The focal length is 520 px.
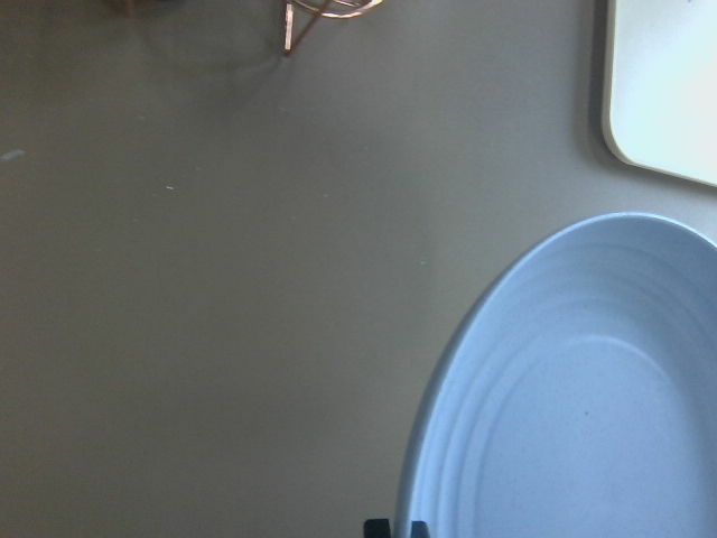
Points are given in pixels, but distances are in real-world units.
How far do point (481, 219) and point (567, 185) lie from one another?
89 millimetres

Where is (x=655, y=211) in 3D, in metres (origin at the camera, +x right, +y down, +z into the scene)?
(0.257, -0.052, 0.448)

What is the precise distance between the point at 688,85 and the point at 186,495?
1.725 feet

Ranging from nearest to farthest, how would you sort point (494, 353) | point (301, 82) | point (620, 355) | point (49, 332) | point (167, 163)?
point (494, 353), point (620, 355), point (49, 332), point (167, 163), point (301, 82)

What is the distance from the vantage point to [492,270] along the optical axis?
0.371 meters

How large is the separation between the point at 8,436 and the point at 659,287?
306 mm

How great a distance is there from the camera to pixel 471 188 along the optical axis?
36.5 centimetres

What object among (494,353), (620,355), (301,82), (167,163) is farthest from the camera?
(301,82)

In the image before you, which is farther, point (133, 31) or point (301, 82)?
point (301, 82)

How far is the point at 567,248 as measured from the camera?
0.662 feet

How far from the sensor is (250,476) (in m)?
0.294

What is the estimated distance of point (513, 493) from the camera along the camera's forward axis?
0.653ft

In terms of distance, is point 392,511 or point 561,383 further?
point 392,511

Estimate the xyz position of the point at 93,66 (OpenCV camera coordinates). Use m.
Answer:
(-0.136, -0.105, 0.265)

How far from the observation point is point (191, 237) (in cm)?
28.4

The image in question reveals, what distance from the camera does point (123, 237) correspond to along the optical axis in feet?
0.885

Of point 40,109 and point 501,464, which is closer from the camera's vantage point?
point 501,464

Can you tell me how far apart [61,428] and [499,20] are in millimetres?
382

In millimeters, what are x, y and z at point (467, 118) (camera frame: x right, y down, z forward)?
(77, -108, 366)

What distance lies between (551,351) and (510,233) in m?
0.182

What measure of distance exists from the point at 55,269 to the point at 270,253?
109 millimetres

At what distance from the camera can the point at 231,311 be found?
292 millimetres

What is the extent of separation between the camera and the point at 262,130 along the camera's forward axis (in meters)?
0.303
